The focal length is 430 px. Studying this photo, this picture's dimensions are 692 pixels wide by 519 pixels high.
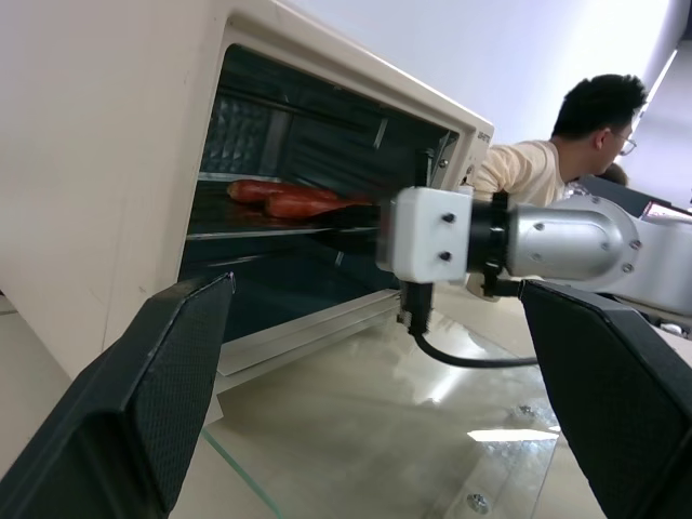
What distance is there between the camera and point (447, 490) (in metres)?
0.239

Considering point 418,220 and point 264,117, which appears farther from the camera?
point 264,117

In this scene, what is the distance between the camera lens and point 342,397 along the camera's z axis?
0.286 meters

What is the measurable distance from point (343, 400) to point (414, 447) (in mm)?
54

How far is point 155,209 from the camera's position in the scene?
0.157 m

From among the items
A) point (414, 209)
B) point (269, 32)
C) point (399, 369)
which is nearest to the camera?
point (269, 32)

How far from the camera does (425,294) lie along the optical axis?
0.228m

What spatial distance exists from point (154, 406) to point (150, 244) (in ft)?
0.365

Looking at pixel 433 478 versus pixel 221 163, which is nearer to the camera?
pixel 433 478

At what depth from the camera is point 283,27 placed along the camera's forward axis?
150 mm

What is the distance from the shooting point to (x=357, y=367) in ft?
1.056

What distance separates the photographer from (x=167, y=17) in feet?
0.474

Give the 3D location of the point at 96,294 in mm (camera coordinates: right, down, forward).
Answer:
(-109, 15, 185)

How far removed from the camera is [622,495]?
2.60 inches

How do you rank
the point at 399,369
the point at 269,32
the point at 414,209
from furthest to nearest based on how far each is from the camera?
the point at 399,369, the point at 414,209, the point at 269,32

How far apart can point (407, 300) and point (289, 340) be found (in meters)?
0.081

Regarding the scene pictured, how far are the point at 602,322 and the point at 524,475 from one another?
241 mm

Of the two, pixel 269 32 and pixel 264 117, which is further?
pixel 264 117

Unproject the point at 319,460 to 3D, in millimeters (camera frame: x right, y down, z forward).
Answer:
(-14, 110, 233)

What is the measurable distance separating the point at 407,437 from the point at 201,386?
0.218 m

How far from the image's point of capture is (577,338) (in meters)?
0.079

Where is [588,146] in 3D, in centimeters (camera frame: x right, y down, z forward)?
(66.1, -31.1, 114.9)

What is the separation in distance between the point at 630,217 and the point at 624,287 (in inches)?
1.53
